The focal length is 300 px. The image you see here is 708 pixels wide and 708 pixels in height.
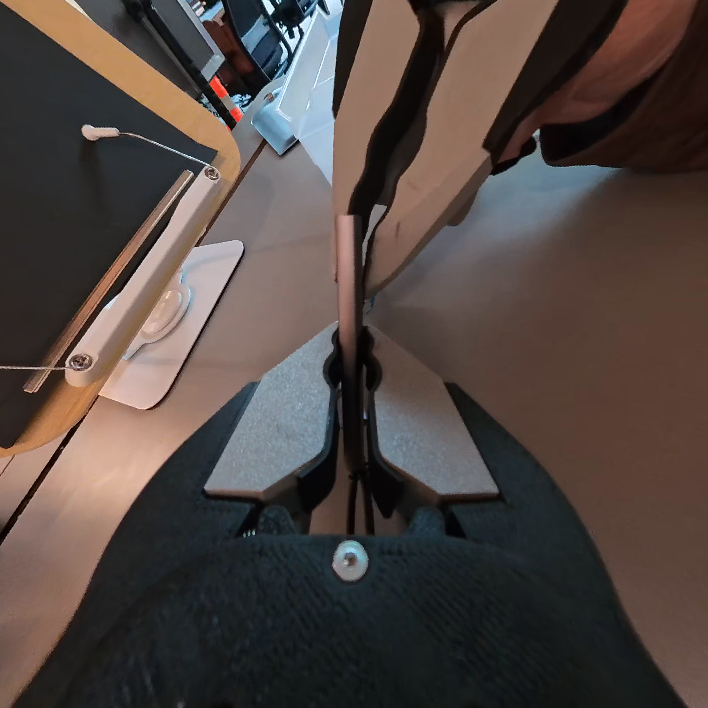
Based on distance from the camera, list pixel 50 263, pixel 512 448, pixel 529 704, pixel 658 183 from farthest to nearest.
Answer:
pixel 50 263
pixel 658 183
pixel 512 448
pixel 529 704

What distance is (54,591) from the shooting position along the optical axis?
9.67 inches

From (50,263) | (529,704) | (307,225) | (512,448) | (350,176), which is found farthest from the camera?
(307,225)

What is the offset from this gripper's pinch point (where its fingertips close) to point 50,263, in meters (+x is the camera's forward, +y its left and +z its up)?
(0.061, 0.219, 0.051)

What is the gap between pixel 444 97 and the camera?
0.320 feet

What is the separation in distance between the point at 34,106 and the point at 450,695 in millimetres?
390

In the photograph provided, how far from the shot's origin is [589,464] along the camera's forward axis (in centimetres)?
13.5

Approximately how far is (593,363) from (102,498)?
39.4 centimetres

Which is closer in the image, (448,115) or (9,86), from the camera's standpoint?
(448,115)

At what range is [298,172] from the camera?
40.1 cm

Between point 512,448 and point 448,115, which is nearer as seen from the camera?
point 512,448

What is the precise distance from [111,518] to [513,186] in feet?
1.401

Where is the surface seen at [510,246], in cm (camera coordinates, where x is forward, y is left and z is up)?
(20.4, -10.8, 7.4)

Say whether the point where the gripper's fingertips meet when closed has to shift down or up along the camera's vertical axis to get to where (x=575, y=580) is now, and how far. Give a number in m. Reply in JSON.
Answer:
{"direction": "down", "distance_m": 0.053}

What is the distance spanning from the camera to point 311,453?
2.86 inches

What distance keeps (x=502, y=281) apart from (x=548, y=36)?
0.417 ft

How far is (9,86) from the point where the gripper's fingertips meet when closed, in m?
0.320

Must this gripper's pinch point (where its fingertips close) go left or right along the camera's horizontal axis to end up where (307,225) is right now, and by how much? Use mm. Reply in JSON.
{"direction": "left", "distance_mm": 51}

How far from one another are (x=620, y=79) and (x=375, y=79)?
0.114 m

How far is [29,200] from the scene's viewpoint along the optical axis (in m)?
0.214

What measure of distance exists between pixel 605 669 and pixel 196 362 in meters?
0.331

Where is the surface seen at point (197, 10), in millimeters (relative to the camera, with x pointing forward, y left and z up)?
(2613, 1374, 3022)

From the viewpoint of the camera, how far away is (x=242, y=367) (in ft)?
0.888

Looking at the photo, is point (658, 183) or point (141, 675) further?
point (658, 183)

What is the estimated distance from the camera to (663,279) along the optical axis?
0.507ft

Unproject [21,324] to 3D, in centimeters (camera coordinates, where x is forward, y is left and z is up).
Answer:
(20.1, 22.6, 2.0)

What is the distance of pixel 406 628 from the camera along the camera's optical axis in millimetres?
43
